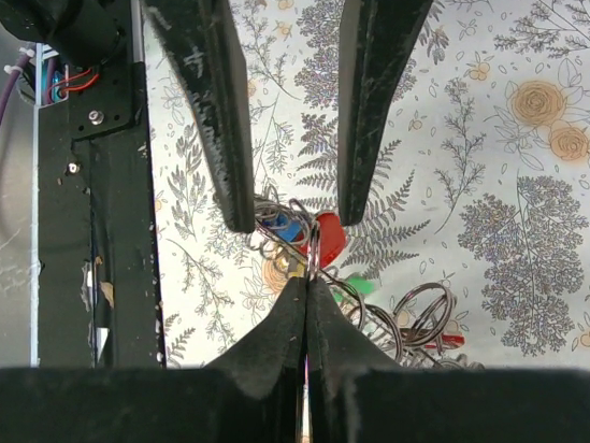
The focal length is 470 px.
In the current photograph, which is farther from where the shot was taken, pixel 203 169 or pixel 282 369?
pixel 203 169

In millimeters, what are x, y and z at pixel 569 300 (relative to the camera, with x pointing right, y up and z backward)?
(193, -56, -318)

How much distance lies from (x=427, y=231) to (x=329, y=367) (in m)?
0.297

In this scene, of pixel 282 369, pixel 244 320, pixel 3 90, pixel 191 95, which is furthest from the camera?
pixel 3 90

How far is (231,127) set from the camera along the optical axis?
116 millimetres

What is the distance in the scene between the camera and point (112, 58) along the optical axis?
1.555 feet

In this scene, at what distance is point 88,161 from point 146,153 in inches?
2.42

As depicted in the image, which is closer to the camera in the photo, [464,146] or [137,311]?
[464,146]

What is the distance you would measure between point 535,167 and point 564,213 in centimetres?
4.1

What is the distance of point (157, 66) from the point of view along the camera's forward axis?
469mm

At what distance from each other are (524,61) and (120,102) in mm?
366

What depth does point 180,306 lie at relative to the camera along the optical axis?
1.301ft

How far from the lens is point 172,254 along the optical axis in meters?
0.411

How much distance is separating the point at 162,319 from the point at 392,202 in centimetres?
21.7

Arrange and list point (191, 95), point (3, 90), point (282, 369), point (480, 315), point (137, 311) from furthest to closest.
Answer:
point (3, 90)
point (137, 311)
point (480, 315)
point (191, 95)
point (282, 369)

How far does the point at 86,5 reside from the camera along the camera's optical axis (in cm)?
43.0

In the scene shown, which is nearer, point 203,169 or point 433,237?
point 433,237

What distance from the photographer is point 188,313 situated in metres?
0.393

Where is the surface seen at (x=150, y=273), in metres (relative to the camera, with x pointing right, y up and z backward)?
(-0.126, -0.046, -0.411)

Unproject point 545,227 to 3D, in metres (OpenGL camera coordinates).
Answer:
(0.184, -0.004, -0.335)

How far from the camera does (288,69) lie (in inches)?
16.80

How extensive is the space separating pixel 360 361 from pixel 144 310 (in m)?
0.357

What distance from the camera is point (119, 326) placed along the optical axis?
40.6 cm
